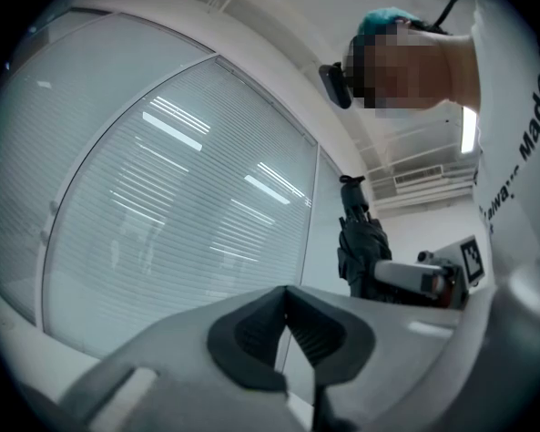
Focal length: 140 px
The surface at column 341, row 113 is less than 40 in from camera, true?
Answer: No.
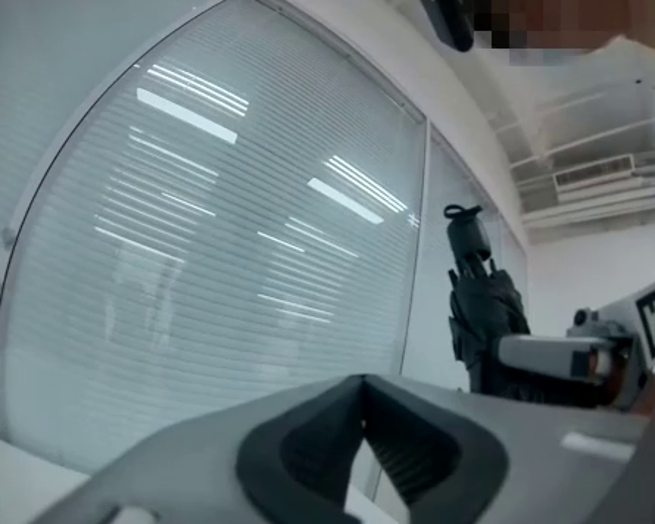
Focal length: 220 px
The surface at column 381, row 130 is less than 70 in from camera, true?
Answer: Yes.
